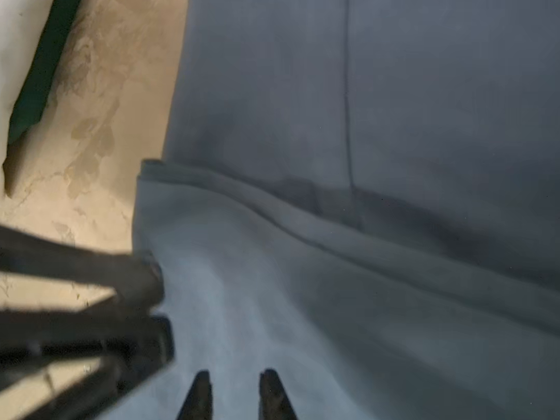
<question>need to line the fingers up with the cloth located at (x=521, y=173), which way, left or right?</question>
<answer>right</answer>
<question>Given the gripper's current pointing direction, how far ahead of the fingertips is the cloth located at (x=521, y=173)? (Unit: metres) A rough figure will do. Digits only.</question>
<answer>0.03</answer>
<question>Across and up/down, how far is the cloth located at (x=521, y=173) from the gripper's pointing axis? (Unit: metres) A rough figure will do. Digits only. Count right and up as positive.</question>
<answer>[0.08, 0.05]</answer>
